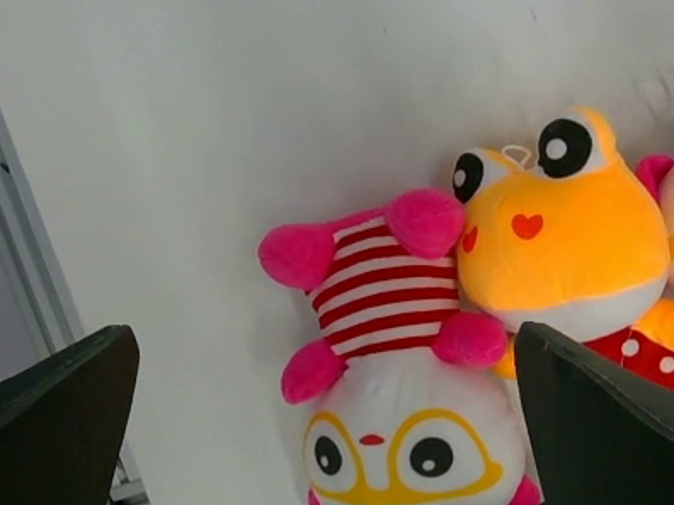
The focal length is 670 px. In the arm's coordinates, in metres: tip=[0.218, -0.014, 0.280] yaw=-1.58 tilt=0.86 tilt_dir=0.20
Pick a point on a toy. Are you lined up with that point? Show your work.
Toy: at (565, 250)
Where the gripper would land if lowered straight down: (423, 279)
Gap right in the image ≈ 0.069 m
Gap up in the image ≈ 0.016 m
Image right, in the arm's axes = (cos(yaw), sin(yaw)) = (cos(-1.58), sin(-1.58)) = (-0.009, -1.000)
Image up, in the arm's axes = (-sin(yaw), cos(yaw)) = (1.000, -0.009)
Move = gap right · image right + gap up · image up = 0.069 · (-0.009, -1.000) + 0.016 · (1.000, -0.009) = (0.015, -0.069) m
New position = tip + move = (0.218, -0.014) + (0.015, -0.069) = (0.233, -0.083) m
Length of the move = √(0.015² + (-0.069)²) = 0.071 m
Lined up (within 0.02 m)? 0.071 ≥ 0.02, so no
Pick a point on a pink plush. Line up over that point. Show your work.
Pink plush: at (375, 271)
Where the gripper would land if lowered straight down: (423, 279)
Gap right in the image ≈ -0.025 m
Gap up in the image ≈ 0.004 m
Image right, in the arm's axes = (cos(yaw), sin(yaw)) = (cos(-1.58), sin(-1.58)) = (-0.009, -1.000)
Image up, in the arm's axes = (-sin(yaw), cos(yaw)) = (1.000, -0.009)
Move = gap right · image right + gap up · image up = -0.025 · (-0.009, -1.000) + 0.004 · (1.000, -0.009) = (0.004, 0.025) m
New position = tip + move = (0.218, -0.014) + (0.004, 0.025) = (0.222, 0.011) m
Length of the move = √(0.004² + 0.025²) = 0.025 m
Lined up already (within 0.02 m)? 0.025 ≥ 0.02, so no
